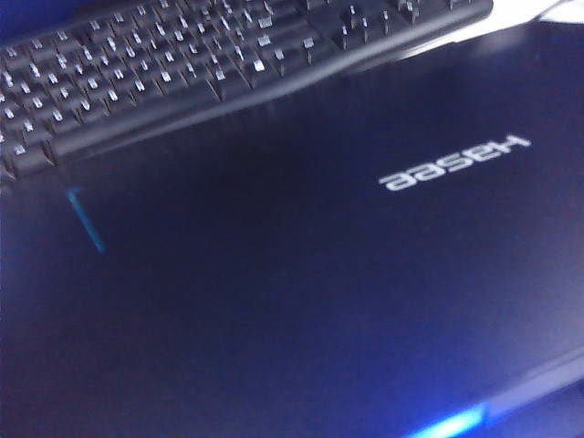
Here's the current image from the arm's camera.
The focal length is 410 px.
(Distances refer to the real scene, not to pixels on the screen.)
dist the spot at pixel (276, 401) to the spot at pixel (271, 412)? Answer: Just about 0.2 cm.
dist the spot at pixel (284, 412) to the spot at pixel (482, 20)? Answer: Just about 27.3 cm.
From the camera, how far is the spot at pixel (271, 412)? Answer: Somewhere near 6.6 cm.
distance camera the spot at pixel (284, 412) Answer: It's roughly 6.6 cm from the lens.
